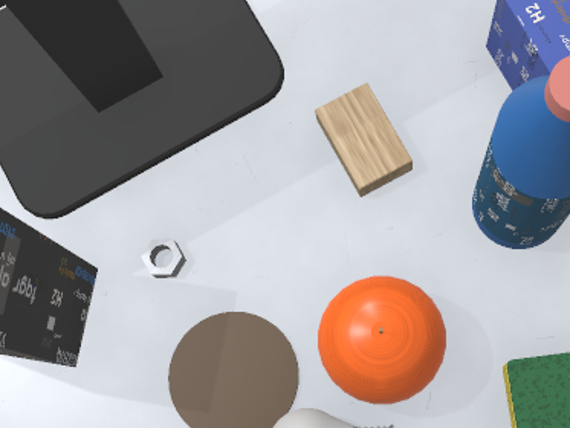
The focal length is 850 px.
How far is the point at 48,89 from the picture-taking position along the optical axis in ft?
2.180

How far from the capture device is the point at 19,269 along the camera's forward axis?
1.673 ft

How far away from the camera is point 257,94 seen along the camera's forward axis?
2.110ft

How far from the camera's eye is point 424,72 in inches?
25.31

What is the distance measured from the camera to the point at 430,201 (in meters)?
0.615

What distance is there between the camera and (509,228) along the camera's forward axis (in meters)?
0.555

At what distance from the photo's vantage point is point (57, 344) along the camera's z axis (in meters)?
0.576

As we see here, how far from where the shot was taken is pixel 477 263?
1.964 feet

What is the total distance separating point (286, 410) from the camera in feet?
1.913
